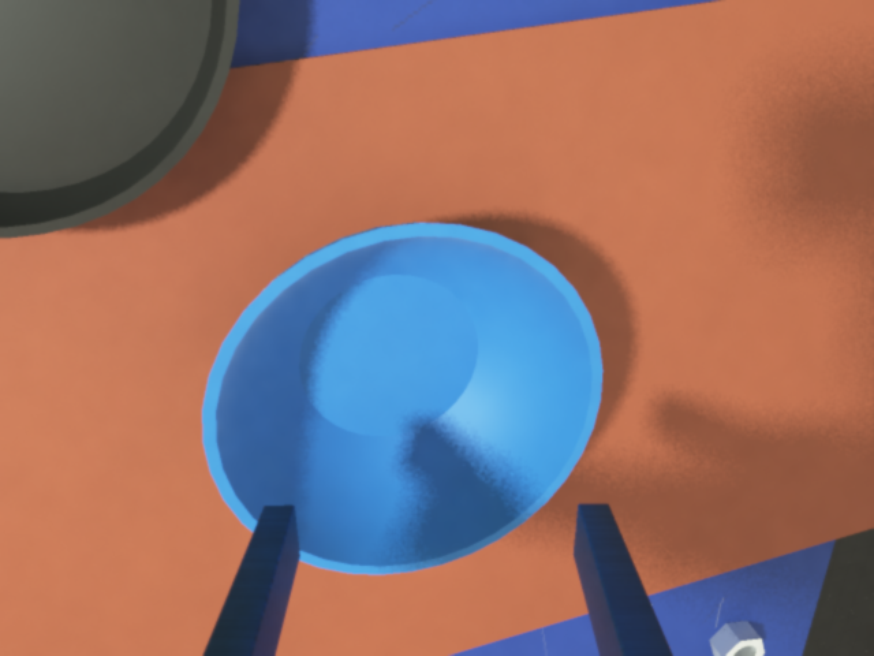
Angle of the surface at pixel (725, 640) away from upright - 0 deg
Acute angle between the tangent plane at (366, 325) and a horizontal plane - 0 deg
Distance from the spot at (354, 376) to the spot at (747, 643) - 22.6cm
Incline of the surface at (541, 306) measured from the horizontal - 64 deg
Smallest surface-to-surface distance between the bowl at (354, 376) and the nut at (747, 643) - 16.8cm
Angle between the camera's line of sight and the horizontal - 61 deg
